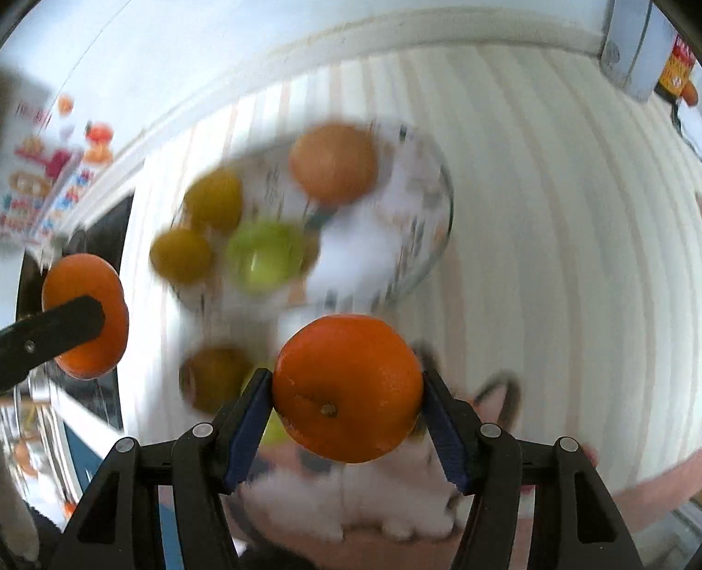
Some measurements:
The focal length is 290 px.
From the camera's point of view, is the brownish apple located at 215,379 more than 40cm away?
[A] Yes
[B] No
[B]
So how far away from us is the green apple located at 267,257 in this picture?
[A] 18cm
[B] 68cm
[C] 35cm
[A]
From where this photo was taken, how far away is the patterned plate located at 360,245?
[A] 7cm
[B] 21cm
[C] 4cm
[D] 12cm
[B]
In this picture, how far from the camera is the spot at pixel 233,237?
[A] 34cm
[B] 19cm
[B]
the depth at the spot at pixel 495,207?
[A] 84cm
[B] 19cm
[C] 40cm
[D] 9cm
[B]
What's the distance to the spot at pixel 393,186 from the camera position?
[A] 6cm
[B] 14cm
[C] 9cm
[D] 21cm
[D]
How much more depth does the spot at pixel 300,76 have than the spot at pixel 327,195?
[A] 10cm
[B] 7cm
[A]
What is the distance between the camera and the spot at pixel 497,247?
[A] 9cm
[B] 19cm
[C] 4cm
[B]
